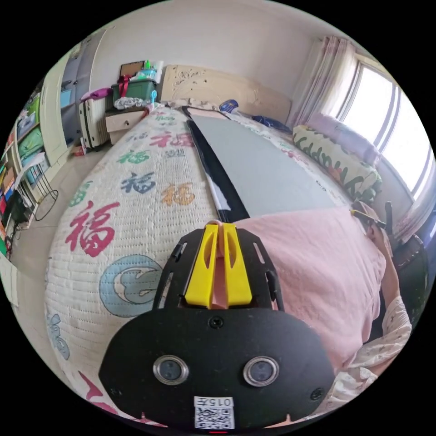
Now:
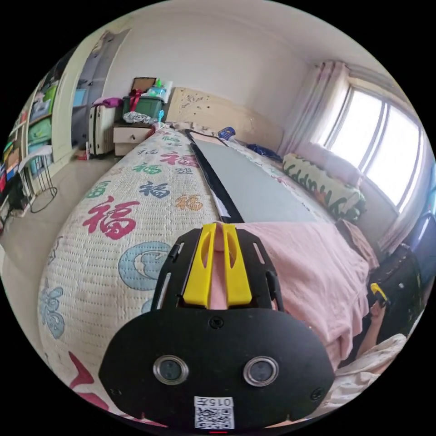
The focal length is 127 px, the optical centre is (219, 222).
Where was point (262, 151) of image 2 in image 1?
[269, 122]
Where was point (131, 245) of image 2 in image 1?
[109, 263]
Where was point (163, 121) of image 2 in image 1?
[157, 101]
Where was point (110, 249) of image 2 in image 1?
[90, 269]
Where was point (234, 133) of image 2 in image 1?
[237, 106]
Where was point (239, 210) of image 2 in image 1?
[241, 199]
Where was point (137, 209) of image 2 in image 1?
[117, 213]
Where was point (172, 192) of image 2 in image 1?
[158, 183]
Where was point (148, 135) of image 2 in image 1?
[141, 117]
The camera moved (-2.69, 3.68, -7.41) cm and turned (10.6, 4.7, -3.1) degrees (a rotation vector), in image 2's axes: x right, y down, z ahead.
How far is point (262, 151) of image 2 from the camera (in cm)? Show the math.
Same point in image 1: (269, 122)
Lens distortion: too large to triangulate
Depth ≈ 186.7 cm
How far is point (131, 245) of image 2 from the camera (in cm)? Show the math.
Same point in image 1: (109, 263)
Lens distortion: too large to triangulate
Depth ≈ 19.4 cm
